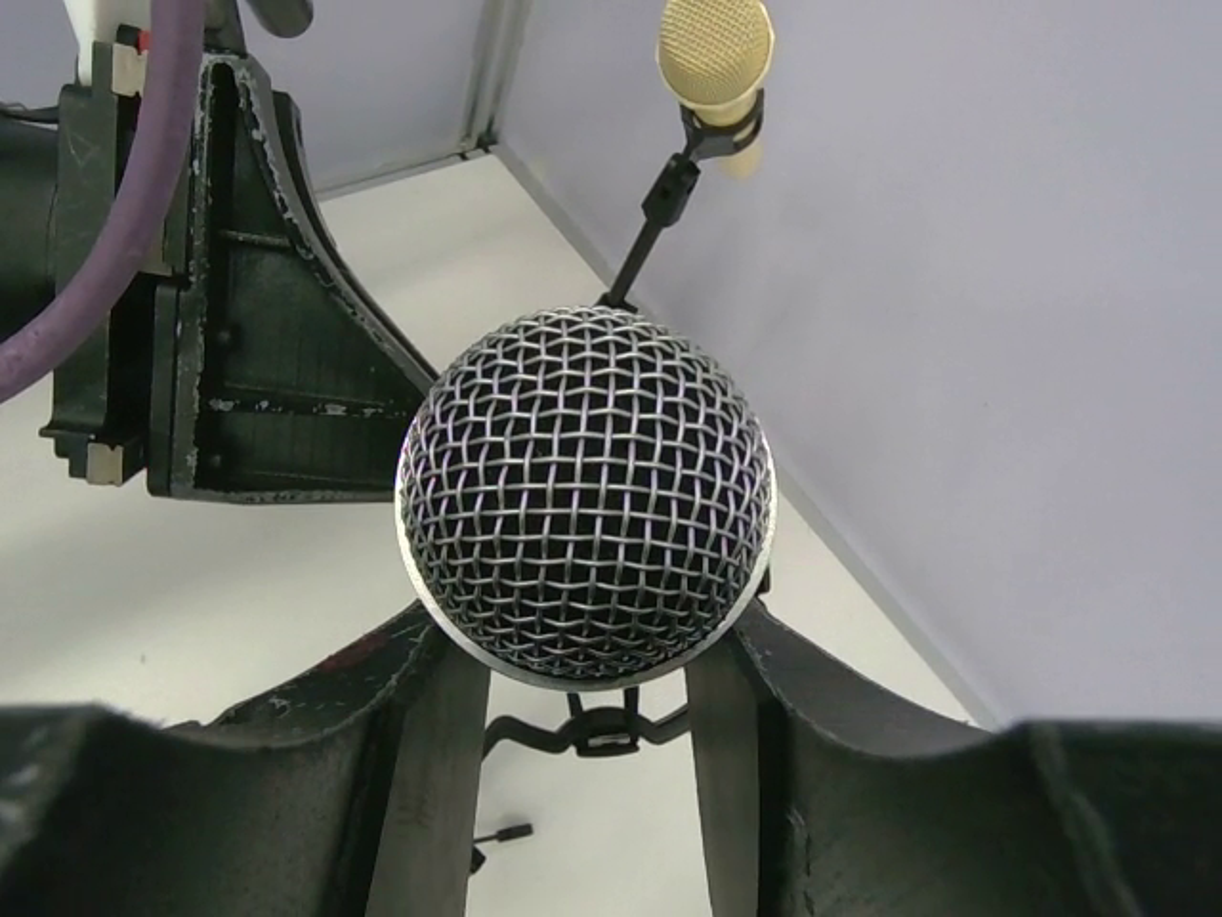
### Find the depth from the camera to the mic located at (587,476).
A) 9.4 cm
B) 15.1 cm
A) 9.4 cm

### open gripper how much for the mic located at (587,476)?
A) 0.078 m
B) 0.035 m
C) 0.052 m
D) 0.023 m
C) 0.052 m

